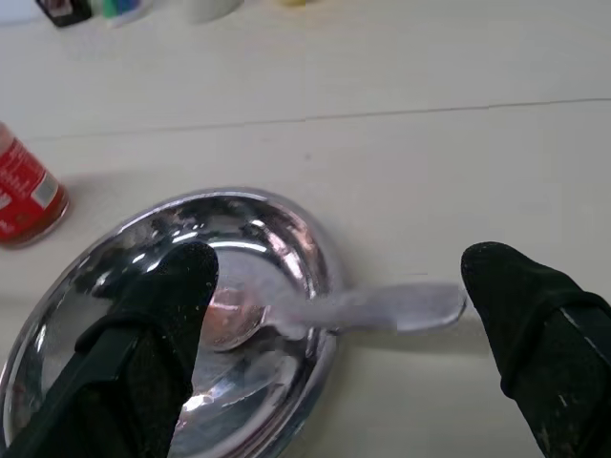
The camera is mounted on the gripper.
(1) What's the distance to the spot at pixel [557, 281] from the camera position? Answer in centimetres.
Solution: ~7.2 centimetres
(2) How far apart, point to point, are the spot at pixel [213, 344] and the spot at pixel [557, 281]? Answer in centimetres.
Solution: ~13.6 centimetres
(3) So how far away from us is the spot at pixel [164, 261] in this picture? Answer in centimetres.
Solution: ~8.7 centimetres
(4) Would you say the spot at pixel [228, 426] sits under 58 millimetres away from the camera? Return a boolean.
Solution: false
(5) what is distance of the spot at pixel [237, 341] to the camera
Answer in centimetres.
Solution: ~16.3 centimetres
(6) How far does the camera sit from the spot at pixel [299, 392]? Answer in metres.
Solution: ~0.129 metres
